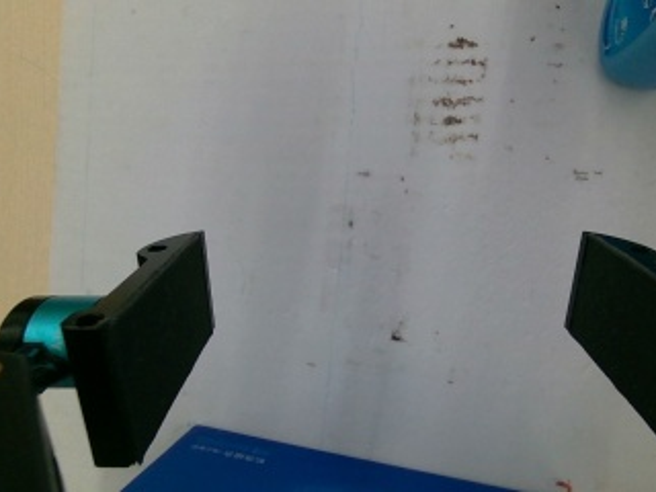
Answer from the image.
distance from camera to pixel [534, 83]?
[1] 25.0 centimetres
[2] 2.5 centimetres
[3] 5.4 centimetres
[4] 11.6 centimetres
1
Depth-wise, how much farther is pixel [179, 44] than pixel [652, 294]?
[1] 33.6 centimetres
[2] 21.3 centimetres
2
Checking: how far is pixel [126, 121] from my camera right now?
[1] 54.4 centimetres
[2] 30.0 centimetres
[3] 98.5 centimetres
2
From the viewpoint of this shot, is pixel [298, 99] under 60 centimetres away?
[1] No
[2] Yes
2
